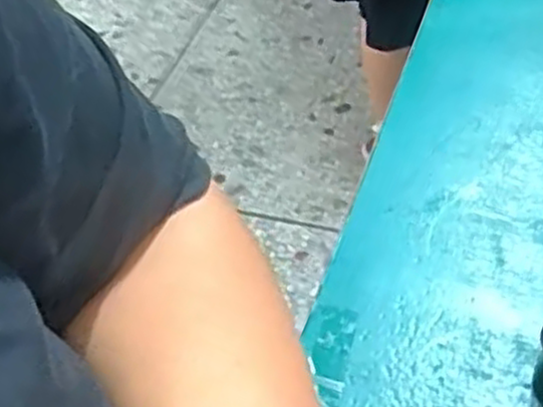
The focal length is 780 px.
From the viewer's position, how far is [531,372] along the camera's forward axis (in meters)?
0.301

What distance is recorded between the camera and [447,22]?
47.4 centimetres

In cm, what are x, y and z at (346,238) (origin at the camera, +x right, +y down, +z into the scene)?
(3.7, 1.6, 36.1)

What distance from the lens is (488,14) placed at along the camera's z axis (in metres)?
0.479

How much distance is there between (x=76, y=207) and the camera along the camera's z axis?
0.814 feet

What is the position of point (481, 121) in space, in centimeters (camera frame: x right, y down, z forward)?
(11.4, -4.4, 40.8)

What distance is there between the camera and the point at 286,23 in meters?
1.750

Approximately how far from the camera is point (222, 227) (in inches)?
11.79

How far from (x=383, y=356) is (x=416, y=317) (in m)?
0.024

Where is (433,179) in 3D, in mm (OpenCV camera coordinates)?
(82, -12, 382)

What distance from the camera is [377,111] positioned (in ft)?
5.061

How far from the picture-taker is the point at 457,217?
363mm

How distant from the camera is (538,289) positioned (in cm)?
33.1
